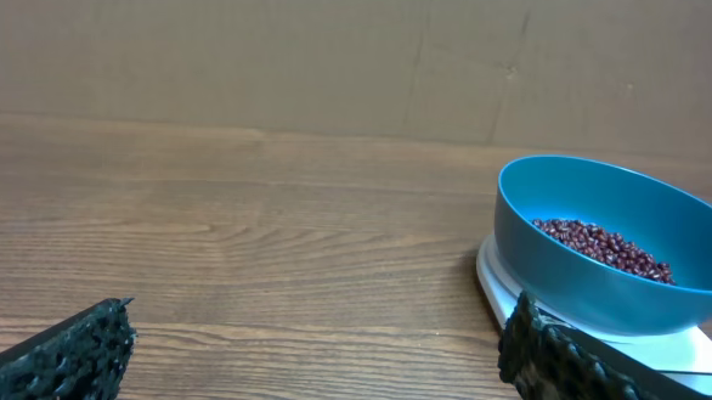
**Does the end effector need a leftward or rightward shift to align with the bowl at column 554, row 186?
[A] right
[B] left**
[A] right

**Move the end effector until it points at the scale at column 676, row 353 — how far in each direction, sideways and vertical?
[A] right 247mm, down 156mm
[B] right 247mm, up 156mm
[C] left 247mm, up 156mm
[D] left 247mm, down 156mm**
[A] right 247mm, down 156mm

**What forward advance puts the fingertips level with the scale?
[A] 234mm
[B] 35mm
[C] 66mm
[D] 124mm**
[D] 124mm

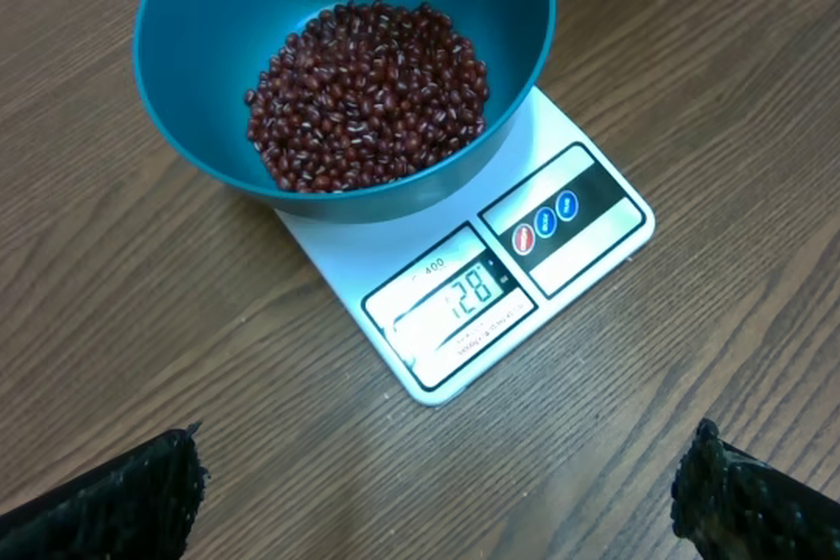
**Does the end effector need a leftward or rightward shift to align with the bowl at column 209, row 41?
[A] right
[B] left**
[B] left

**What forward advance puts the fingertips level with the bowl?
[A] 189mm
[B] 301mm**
[A] 189mm

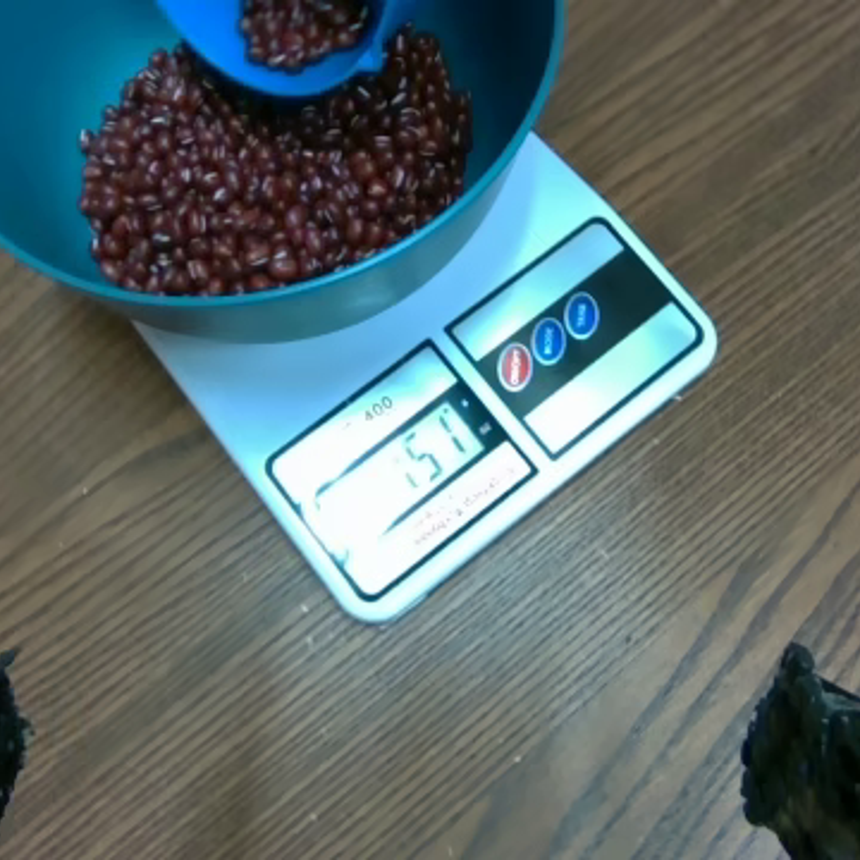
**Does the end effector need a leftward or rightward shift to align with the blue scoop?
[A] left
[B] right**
[A] left

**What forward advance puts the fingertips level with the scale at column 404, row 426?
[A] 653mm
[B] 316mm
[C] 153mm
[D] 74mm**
[C] 153mm

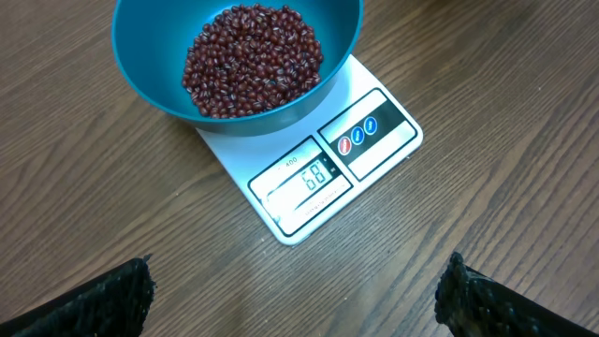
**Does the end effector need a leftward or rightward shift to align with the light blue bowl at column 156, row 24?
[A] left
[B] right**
[A] left

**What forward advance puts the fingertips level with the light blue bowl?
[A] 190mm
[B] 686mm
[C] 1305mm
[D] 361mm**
[A] 190mm

